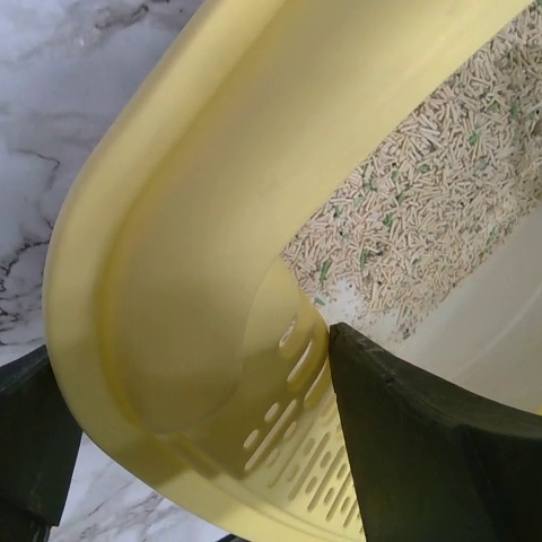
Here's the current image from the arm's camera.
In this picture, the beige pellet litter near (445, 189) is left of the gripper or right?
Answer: Right.
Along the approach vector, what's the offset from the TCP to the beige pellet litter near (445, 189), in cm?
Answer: About 12.4 cm.
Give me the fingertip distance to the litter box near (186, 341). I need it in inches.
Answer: About 1.9 in.
